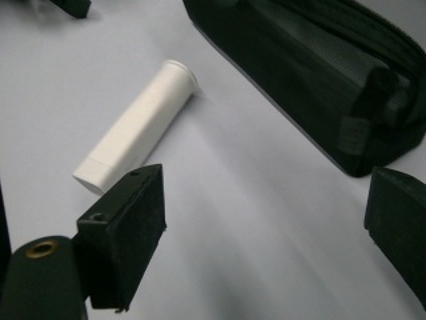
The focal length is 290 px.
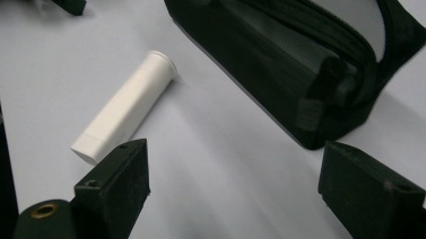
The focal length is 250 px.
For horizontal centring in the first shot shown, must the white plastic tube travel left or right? Right
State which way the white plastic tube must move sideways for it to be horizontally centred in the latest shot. Right
